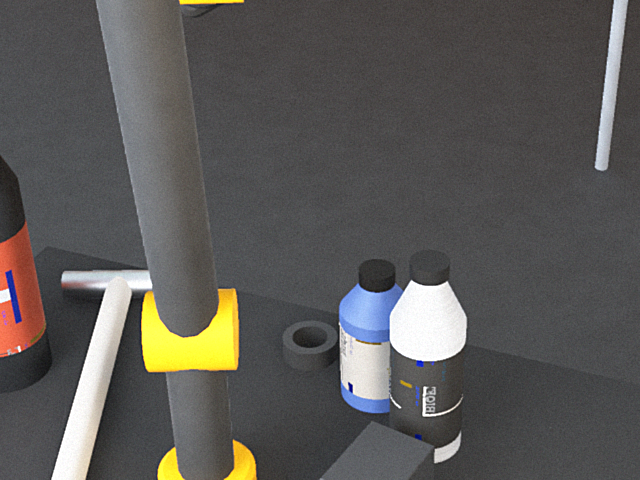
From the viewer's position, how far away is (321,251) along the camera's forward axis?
243.0cm

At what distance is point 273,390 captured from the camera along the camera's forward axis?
1.017 m

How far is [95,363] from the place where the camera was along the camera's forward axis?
3.327ft

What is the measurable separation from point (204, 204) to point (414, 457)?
0.274 metres

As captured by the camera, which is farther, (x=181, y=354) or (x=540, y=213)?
(x=540, y=213)

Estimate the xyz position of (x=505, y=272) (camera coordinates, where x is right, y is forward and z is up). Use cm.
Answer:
(37.3, 234.7, -6.5)

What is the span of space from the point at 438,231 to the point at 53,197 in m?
0.875

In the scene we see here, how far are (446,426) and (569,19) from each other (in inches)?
107.28

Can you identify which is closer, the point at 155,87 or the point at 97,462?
the point at 155,87

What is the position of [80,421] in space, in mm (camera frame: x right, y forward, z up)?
(-195, 951, -148)

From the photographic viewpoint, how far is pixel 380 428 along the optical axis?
0.898m

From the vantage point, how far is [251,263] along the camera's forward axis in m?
2.399

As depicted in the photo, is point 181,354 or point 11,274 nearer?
point 181,354

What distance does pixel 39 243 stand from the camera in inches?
97.87

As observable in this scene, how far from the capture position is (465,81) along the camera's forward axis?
10.190 feet

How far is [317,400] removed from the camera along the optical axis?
100.4 cm

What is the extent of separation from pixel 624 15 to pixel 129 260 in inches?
45.94
